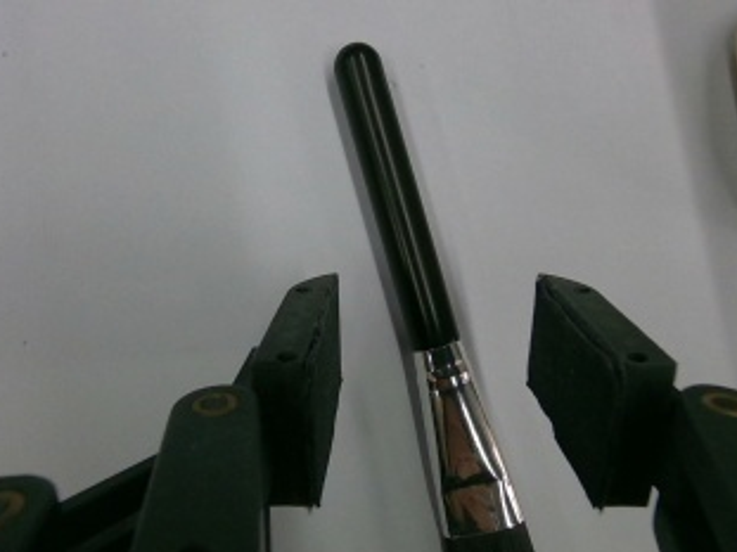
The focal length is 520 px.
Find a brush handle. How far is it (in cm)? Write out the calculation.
Pixel: (425, 309)
Edges: (351, 47), (437, 347)
Apparent span = sqrt((437 - 351)**2 + (347 - 47)**2) = 312 px
Physical span ~ 7.3 cm
Distance from the camera = focal length * physical span / apparent span = 520 * 7.3 / 312 = 12.2 cm
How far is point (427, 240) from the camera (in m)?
0.116
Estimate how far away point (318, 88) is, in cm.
12.5
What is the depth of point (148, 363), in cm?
11.0
